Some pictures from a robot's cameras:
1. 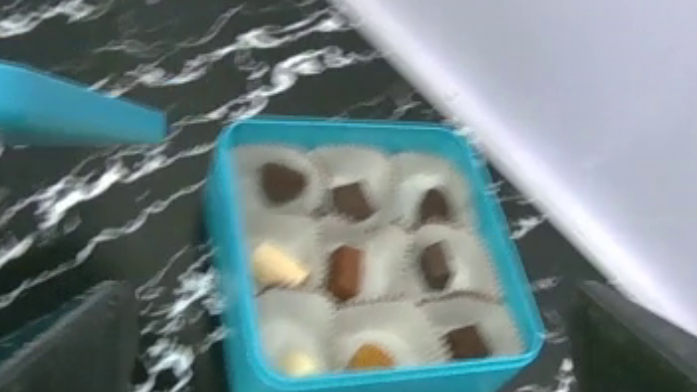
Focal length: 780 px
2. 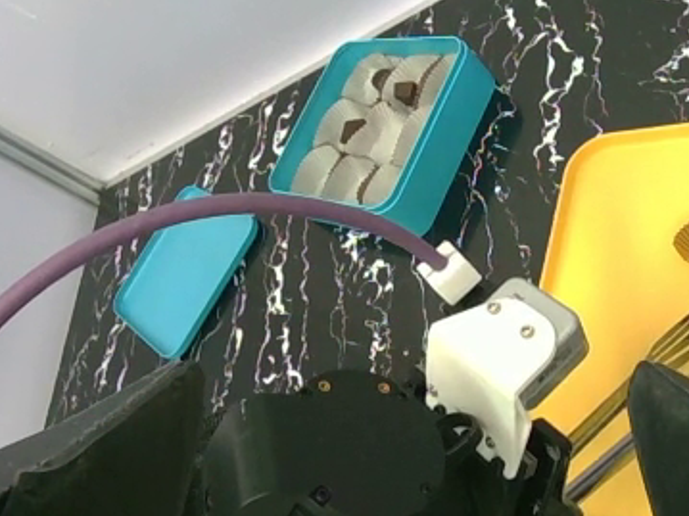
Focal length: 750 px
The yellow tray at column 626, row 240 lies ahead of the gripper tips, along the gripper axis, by 30 cm.
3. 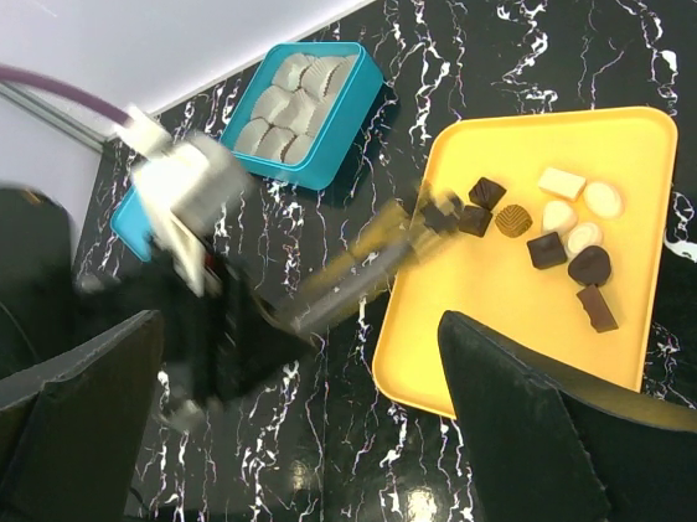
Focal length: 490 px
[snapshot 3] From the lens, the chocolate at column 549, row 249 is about 42 cm away.
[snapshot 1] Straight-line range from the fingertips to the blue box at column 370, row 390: 31 cm.
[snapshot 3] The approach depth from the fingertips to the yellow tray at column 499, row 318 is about 16 cm.
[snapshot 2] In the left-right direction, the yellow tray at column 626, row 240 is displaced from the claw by 15 cm right.
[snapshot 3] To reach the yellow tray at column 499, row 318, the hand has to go right.
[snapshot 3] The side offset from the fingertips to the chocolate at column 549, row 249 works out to 21 cm right.
